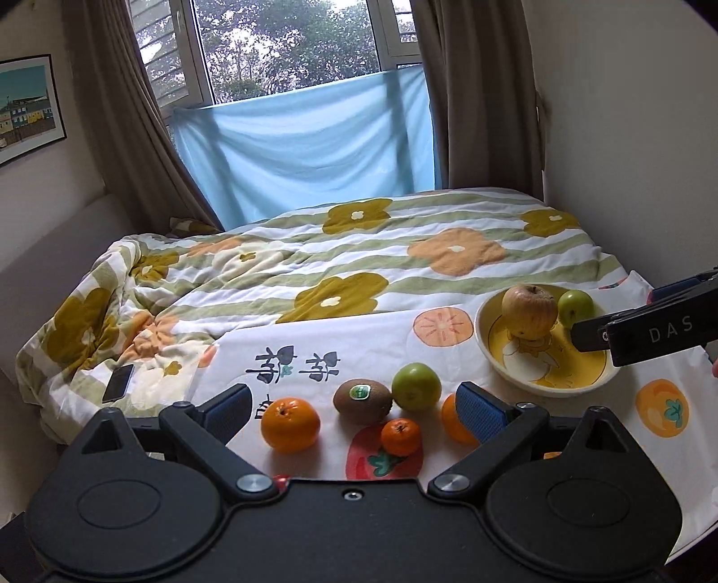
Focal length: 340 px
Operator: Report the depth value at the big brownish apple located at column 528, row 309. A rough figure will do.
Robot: Approximately 351 mm.
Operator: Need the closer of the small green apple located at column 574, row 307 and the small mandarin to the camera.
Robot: The nearer one is the small mandarin.
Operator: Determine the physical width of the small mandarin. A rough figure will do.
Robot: It measures about 41 mm.
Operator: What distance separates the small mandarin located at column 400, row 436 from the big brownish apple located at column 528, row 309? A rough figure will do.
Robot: I get 206 mm.
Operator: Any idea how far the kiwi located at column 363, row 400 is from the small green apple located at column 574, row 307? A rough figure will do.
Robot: Estimated: 288 mm.
